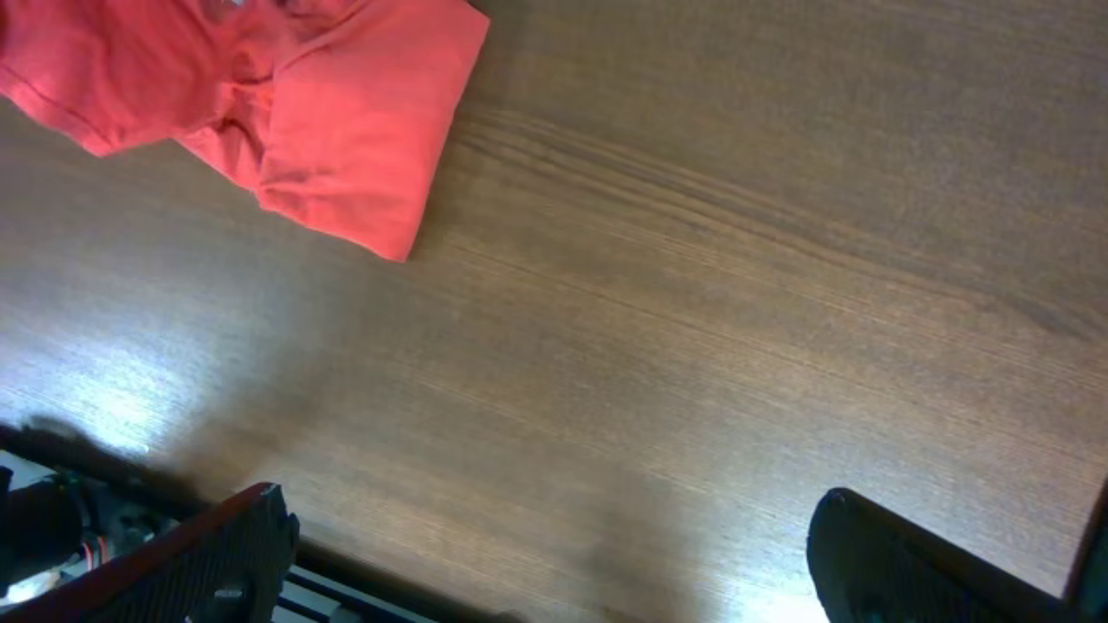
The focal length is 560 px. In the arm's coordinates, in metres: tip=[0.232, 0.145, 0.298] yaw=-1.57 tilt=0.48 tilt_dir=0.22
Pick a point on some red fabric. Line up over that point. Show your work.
Red fabric: pixel (302, 89)
Spot straight below the gripper: (600, 377)
Offset right in the image ≈ -0.198 m
Offset up in the image ≈ 0.195 m
Image right, in the arm's axes = (cos(yaw), sin(yaw)) = (cos(-1.57), sin(-1.57)) = (0.001, -1.000)
Image up, in the arm's axes = (-sin(yaw), cos(yaw)) = (1.000, 0.001)
Move = offset right × image right + offset up × image up = -0.198 × (0.001, -1.000) + 0.195 × (1.000, 0.001) = (0.195, 0.198) m
Goal = tip + move = (0.232, 0.145) + (0.195, 0.198) = (0.427, 0.343) m
Length of the move = √(0.195² + 0.198²) = 0.278 m
Lined up already (within 0.02 m)? 0.278 ≥ 0.02, so no
